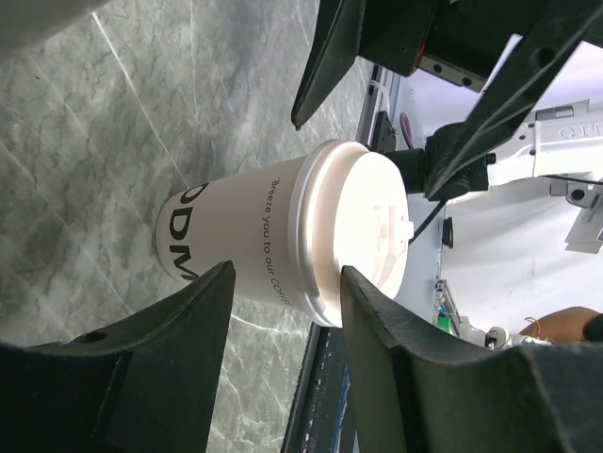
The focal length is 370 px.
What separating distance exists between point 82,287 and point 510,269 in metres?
1.610

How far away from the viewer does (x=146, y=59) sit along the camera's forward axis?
211 millimetres

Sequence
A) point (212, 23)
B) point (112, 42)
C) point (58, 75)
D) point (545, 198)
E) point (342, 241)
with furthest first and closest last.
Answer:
point (545, 198) > point (212, 23) > point (112, 42) > point (58, 75) > point (342, 241)

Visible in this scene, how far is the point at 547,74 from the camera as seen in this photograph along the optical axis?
0.576 feet

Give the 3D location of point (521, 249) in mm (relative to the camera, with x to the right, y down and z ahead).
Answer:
(808, 76, 1336)

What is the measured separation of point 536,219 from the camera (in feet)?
3.821

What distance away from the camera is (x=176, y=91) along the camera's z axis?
22.9cm

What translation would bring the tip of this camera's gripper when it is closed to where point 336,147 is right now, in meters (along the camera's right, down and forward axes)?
(0.021, -0.052, 0.007)

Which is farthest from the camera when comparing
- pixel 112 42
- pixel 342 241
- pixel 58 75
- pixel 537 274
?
pixel 537 274

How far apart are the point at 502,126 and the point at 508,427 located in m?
0.210

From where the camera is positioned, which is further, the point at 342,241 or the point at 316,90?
the point at 316,90

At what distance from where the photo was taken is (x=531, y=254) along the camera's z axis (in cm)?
134.7

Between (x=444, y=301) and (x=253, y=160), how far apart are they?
78.2 centimetres

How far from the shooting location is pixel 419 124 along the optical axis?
30.40 inches

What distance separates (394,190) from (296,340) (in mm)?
208

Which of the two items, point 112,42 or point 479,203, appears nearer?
point 112,42

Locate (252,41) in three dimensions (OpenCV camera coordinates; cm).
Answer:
(-3.8, -15.1, 29.8)

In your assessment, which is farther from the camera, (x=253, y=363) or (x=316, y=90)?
(x=253, y=363)

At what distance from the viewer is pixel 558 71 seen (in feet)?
0.577

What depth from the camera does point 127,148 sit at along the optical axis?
0.655 feet

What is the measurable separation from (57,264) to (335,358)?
30.8 centimetres

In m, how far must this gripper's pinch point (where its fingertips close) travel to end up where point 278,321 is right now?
0.180

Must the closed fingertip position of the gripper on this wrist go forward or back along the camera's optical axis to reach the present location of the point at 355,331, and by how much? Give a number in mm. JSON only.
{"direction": "back", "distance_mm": 43}

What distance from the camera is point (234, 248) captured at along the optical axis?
0.555ft

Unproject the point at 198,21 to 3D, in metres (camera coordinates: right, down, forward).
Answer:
(-0.069, -0.140, 0.246)

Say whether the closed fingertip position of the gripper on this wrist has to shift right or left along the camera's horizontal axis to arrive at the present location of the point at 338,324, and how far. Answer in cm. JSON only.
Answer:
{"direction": "right", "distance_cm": 2.3}

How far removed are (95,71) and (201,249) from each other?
105mm
